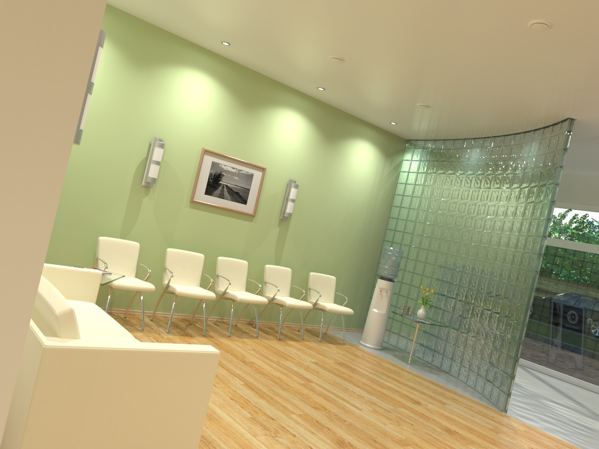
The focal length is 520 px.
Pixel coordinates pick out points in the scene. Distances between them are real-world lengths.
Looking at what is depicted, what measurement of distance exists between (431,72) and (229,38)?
2.25 meters

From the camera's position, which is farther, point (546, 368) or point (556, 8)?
point (546, 368)

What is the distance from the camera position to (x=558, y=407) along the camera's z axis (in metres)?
6.60

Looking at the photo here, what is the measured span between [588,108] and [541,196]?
3.65 ft

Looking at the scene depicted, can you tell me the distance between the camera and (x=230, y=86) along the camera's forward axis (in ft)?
21.7

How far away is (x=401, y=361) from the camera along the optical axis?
7.20 m

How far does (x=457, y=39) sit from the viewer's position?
444cm

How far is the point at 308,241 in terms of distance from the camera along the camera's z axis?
7780mm

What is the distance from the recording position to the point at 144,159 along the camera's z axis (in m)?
6.07

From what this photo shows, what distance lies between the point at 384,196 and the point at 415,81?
3.11 m

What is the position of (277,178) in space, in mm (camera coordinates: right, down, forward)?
(-308, -652, 7273)

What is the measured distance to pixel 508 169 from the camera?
22.5 ft

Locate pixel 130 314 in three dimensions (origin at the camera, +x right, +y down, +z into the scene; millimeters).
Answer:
(-2021, 1079, 6192)

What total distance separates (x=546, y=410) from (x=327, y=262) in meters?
3.54

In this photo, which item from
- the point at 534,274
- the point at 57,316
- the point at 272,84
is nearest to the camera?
the point at 57,316

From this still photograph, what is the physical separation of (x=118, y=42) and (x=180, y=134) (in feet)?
3.98

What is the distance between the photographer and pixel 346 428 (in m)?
4.13

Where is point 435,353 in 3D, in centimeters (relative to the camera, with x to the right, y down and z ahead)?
(194, 185, 741)

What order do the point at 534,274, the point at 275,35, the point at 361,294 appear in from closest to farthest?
the point at 275,35 < the point at 534,274 < the point at 361,294

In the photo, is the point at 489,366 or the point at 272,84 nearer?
the point at 489,366

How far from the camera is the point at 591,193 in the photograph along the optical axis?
28.9 feet

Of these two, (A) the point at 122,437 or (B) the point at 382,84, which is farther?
(B) the point at 382,84

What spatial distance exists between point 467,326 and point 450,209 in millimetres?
1782
